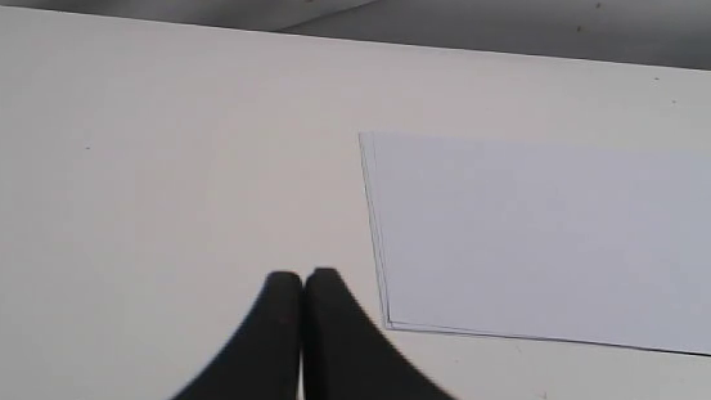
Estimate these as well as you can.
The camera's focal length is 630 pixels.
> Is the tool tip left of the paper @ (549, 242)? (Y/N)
Y
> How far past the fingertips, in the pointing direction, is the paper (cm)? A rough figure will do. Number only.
28
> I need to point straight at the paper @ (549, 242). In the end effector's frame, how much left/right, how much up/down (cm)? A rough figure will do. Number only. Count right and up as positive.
(16, -12)
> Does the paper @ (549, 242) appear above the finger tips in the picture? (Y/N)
Y
